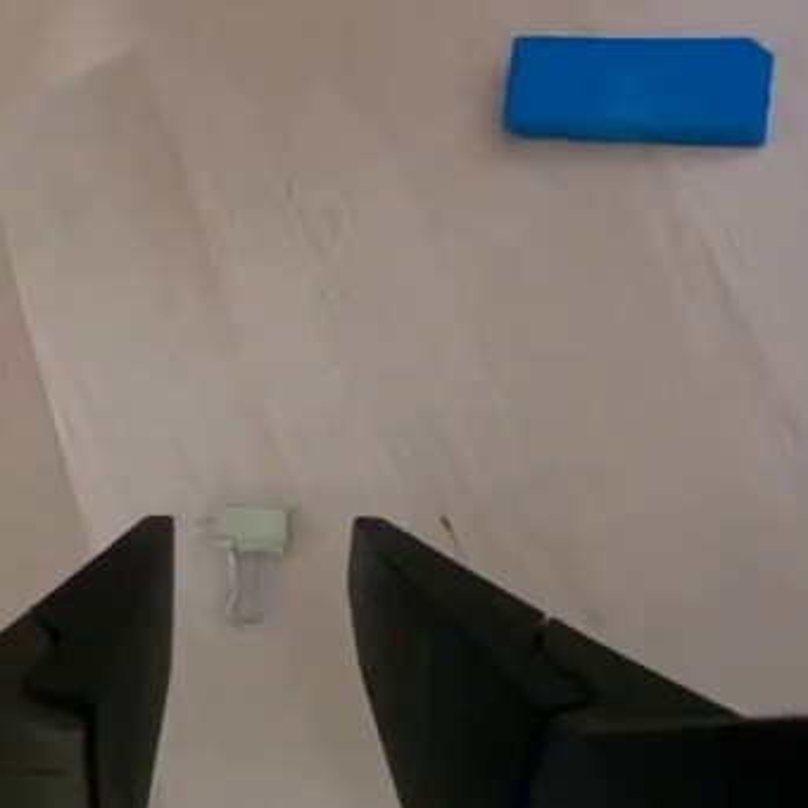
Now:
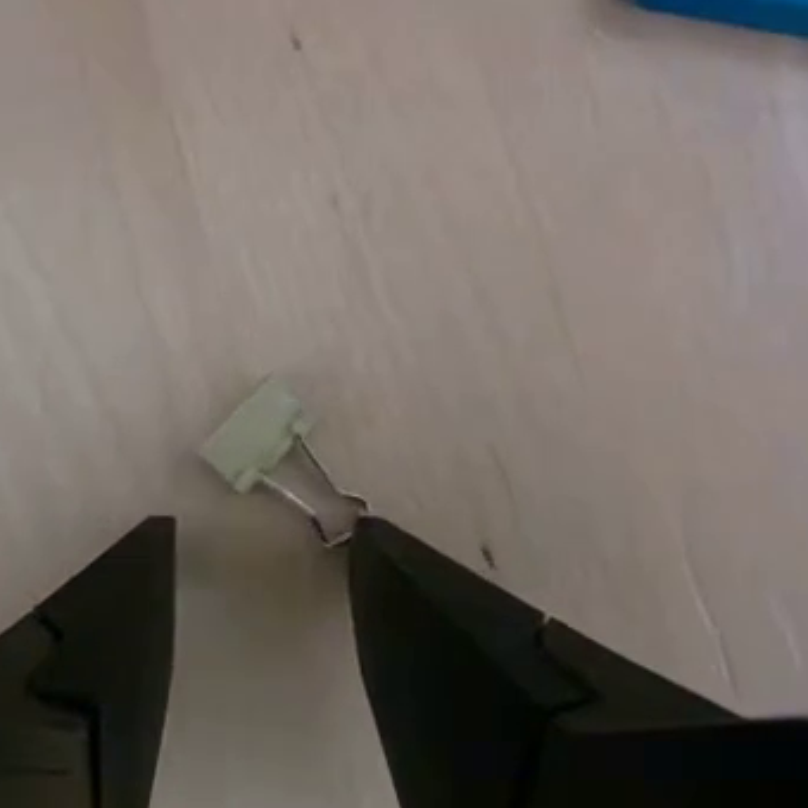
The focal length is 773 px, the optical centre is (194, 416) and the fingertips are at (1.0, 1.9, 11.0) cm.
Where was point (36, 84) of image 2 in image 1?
[125, 247]
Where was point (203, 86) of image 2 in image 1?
[231, 232]
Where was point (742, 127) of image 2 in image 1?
[608, 215]
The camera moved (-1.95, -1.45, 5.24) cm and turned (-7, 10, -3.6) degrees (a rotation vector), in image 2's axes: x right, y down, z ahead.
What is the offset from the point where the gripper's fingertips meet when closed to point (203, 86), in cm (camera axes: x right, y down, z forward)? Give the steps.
Same point in image 1: (231, 232)
Lens distortion: small
With the camera's turn undone = (231, 232) rotated by (7, -10, 3.6) degrees = (109, 126)
Shift in x = 109 - 203 = -94 px
Pixels from centre = 109 - 194 = -85 px
Depth = (focal length · move right - pixels from centre · move ahead) / shift = (773 · (-1.95) - (-85) · 5.24) / (-94) = (-1507.35 - (-445.4)) / (-94) = -1061.95 / (-94) = 11.3 cm
Right of the camera = (x - centre x) · depth / focal length = (203 - 194) · 11.3 / 773 = 0.1 cm
Down from the camera = (y - centre y) · depth / focal length = (86 - 416) · 11.3 / 773 = -4.8 cm
Offset = (right, down, depth) - fingertips = (0.1, -4.8, 11.3) - (1.0, 1.9, 11.0) = (-0.9, -6.7, 0.3) cm
Is that point where the fingertips would close? no
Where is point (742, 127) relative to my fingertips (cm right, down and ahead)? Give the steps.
Same point in image 1: (608, 215)
Lens distortion: small
With the camera's turn undone = (608, 215) rotated by (7, -10, 3.6) degrees = (473, 152)
Shift in x = 473 - 742 = -269 px
Pixels from centre = 473 - 194 = 279 px
Depth = (focal length · move right - pixels from centre · move ahead) / shift = (773 · (-1.95) - 279 · 5.24) / (-269) = (-1507.35 - 1461.96) / (-269) = -2969.31 / (-269) = 11.0 cm
Right of the camera = (x - centre x) · depth / focal length = (742 - 194) · 11.0 / 773 = 7.8 cm
Down from the camera = (y - centre y) · depth / focal length = (127 - 416) · 11.0 / 773 = -4.1 cm
Offset = (right, down, depth) - fingertips = (7.8, -4.1, 11.0) - (1.0, 1.9, 11.0) = (6.8, -6.0, 0.0) cm
Is that point where the fingertips would close? no
